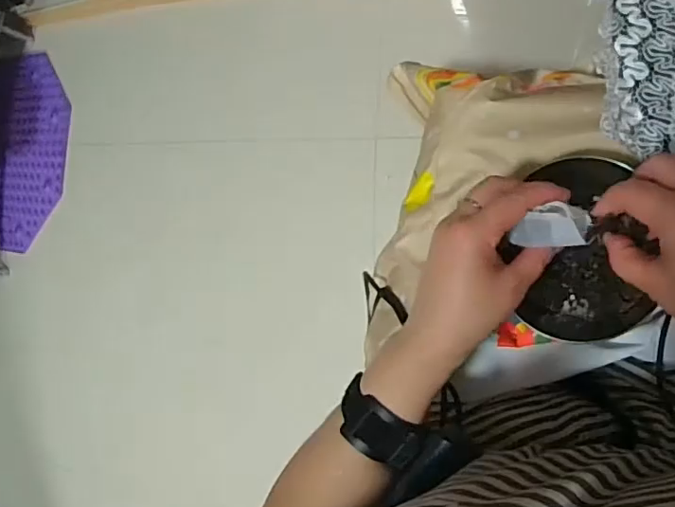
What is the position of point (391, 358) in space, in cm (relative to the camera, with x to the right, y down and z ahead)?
(3.4, 6.9, 38.5)

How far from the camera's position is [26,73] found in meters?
1.30

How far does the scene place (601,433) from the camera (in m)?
0.39

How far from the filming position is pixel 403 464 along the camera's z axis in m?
0.38

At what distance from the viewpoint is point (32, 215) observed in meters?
1.33

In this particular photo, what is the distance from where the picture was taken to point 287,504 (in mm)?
395

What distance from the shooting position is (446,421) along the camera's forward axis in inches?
17.57

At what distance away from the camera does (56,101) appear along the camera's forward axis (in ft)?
4.16

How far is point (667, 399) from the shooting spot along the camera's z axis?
401mm

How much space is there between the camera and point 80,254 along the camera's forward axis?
1.30 metres
